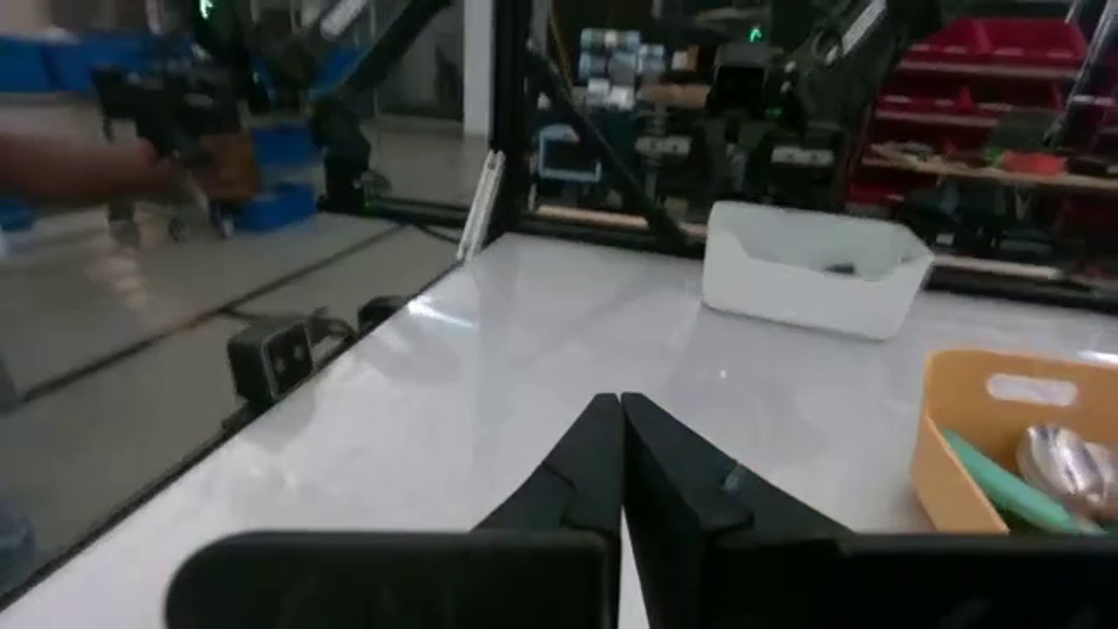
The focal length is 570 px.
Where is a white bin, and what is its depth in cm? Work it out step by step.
Pixel: (825, 282)
Endpoints: (706, 249), (921, 287)
Size in the image = √((921 - 706)² + (287 - 249)²) = 218 px
True size ≈ 18.7 cm
Depth = focal length · true size / size in the image = 570 · 18.7 / 218 = 48.9 cm
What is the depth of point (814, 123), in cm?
48.9
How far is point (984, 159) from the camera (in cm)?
259.3
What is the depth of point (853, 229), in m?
0.594
